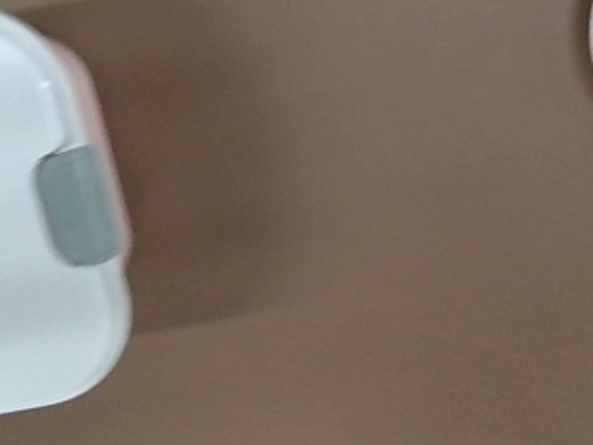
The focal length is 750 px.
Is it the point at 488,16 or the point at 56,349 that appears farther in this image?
the point at 488,16

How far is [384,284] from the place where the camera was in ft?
1.930

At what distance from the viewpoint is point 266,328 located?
60.0 centimetres

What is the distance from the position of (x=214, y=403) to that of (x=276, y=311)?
9.9cm

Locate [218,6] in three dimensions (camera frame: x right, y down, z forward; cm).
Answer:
(-5.5, -15.3, 52.4)

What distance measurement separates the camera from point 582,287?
1.929ft

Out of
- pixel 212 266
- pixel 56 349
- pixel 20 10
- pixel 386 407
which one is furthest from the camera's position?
pixel 386 407

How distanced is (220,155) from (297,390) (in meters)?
0.206

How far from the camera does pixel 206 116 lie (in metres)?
0.548

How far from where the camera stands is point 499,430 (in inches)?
24.71

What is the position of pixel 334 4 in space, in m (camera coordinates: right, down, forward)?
(0.026, -0.154, 0.523)

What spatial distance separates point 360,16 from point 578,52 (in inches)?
6.23

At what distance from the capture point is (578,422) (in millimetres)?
625

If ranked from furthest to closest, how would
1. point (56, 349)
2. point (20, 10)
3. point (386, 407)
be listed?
point (386, 407) → point (20, 10) → point (56, 349)

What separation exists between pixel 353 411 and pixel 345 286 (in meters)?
0.112

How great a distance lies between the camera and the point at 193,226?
57.4cm

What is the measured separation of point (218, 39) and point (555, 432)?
0.421 metres

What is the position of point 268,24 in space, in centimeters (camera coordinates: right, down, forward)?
(-2.0, -14.1, 52.7)

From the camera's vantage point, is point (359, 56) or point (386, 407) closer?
point (359, 56)

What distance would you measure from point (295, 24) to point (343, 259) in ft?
0.596

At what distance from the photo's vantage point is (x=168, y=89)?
1.778ft

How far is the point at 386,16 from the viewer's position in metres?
0.526

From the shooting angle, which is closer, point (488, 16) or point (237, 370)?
point (488, 16)
